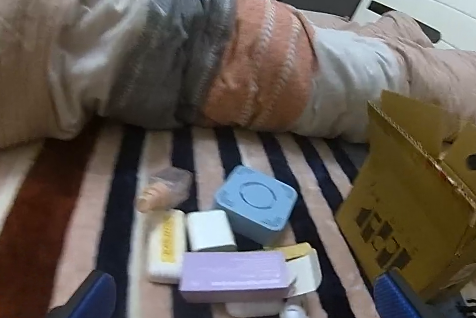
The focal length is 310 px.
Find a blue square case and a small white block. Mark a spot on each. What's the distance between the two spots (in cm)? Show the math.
Blue square case: at (255, 203), depth ≈ 33.7 cm
Small white block: at (210, 230), depth ≈ 29.8 cm
Gap in the image plane ≈ 5.0 cm
Depth gap = 33.7 - 29.8 = 3.9 cm
Straight-line distance = √(gap in the image plane² + depth gap²) = √(5.0² + 3.9²) = 6.3 cm
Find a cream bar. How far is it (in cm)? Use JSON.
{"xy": [165, 246], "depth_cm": 27.6}
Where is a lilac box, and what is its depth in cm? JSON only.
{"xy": [234, 276], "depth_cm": 24.0}
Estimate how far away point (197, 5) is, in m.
0.343
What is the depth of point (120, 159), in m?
0.369
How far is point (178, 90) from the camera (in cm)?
39.9
